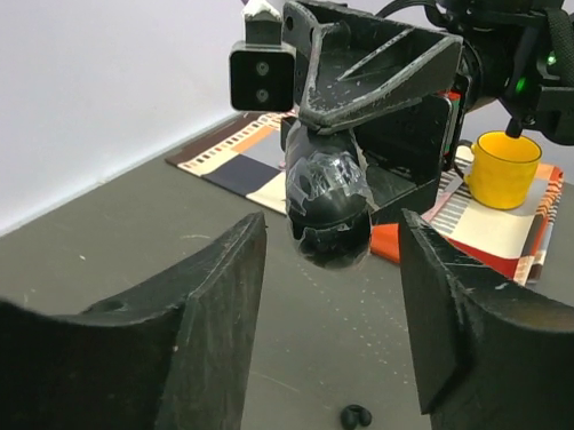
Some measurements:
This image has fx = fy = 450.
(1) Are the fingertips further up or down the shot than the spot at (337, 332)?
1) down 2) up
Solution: 2
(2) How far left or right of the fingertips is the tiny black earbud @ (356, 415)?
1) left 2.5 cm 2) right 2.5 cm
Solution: 2
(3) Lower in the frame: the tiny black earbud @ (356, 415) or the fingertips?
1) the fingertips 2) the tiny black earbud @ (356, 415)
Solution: 2
